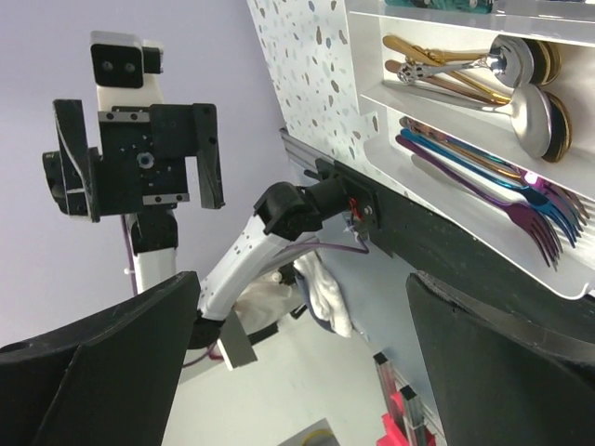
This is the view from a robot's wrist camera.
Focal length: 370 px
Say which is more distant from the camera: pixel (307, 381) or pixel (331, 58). That's pixel (307, 381).
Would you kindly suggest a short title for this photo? Robot Arm Beside a Cutlery Tray
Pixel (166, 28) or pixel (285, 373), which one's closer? Going with pixel (166, 28).
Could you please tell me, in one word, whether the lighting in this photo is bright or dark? Bright
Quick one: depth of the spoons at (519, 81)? That's 8.5 inches.
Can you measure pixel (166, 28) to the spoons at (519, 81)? roughly 25.4 inches
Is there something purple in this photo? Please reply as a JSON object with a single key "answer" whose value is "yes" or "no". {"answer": "yes"}
